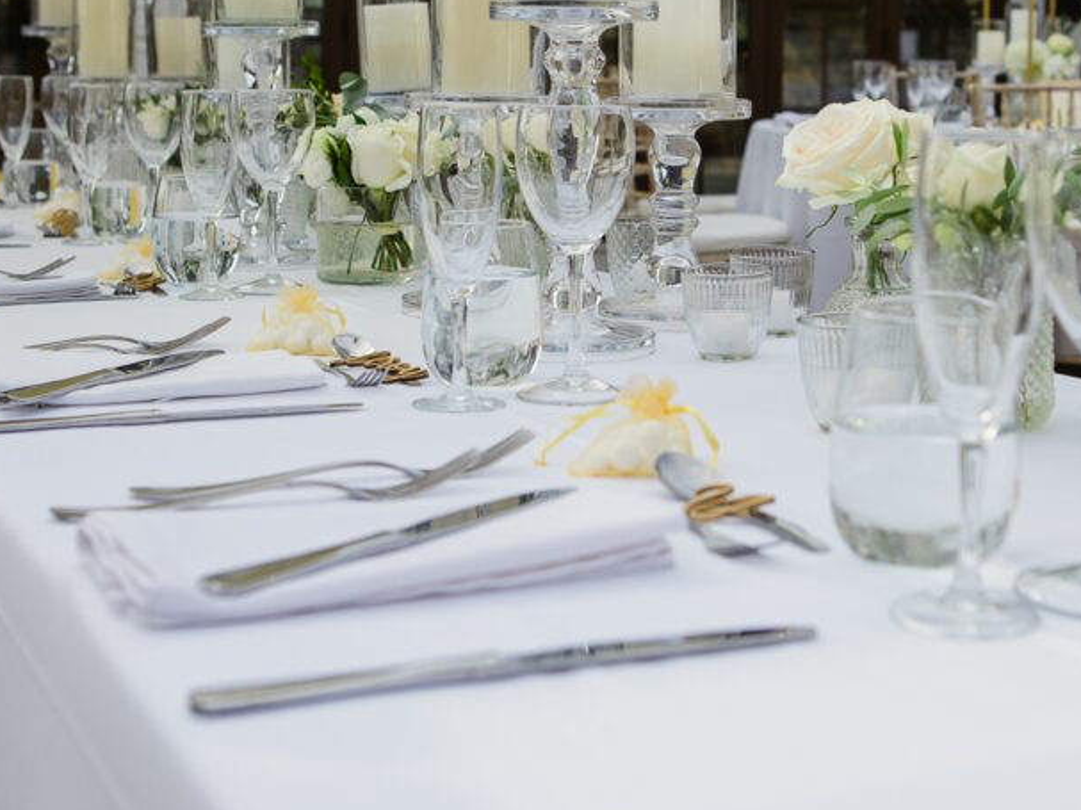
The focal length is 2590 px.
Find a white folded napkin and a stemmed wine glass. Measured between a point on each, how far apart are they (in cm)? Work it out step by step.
White folded napkin: pixel (424, 568), depth ~ 98.1 cm
Stemmed wine glass: pixel (976, 348), depth ~ 94.5 cm
Offset across the image ~ 22.2 cm
Depth offset = 98.1 - 94.5 = 3.6 cm
Distance = sqrt(offset across the image**2 + depth offset**2) = sqrt(22.2**2 + 3.6**2) = 22.5 cm
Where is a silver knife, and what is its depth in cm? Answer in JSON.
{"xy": [483, 672], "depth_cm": 91.0}
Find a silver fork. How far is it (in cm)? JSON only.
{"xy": [292, 483], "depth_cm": 109.3}
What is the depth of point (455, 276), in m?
1.306
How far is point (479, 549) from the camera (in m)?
0.991
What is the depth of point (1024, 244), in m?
0.961
